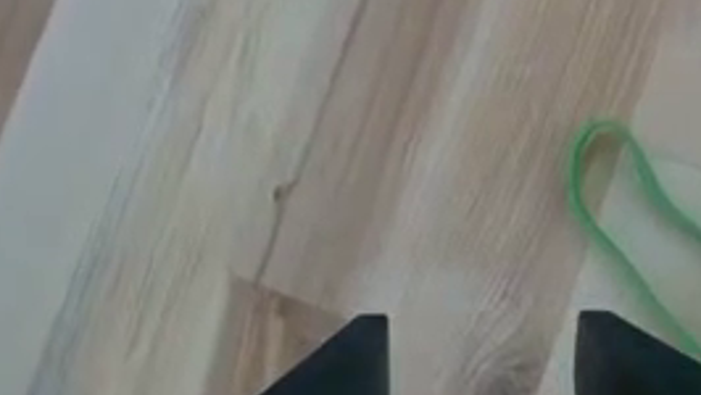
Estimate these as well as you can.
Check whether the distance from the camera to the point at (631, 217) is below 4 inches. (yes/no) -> No
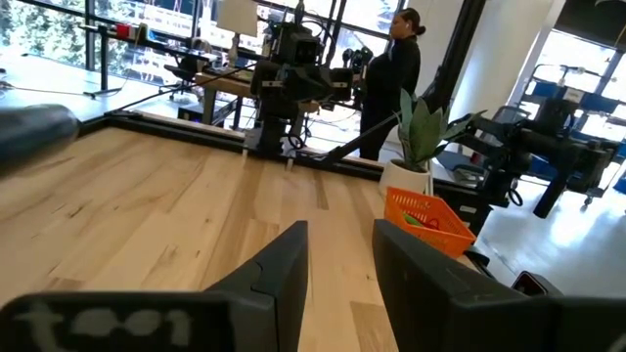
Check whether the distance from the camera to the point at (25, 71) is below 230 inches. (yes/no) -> Yes
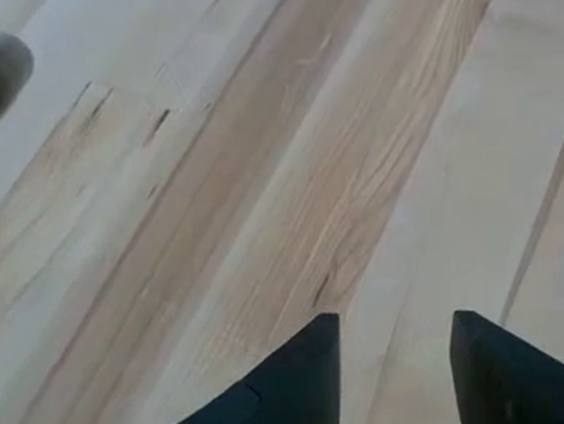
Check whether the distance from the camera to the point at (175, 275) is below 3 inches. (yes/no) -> No
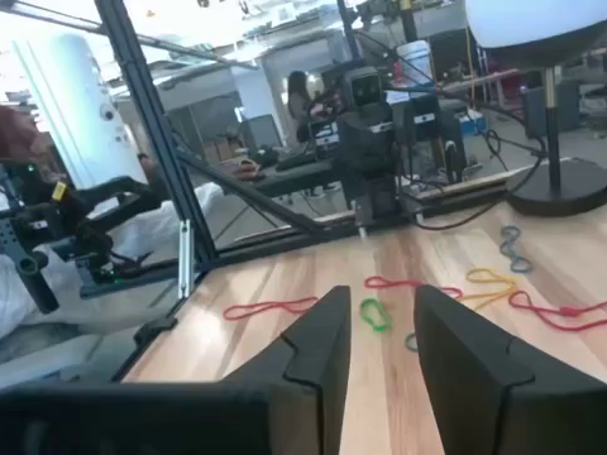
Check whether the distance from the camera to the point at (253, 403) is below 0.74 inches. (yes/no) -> No
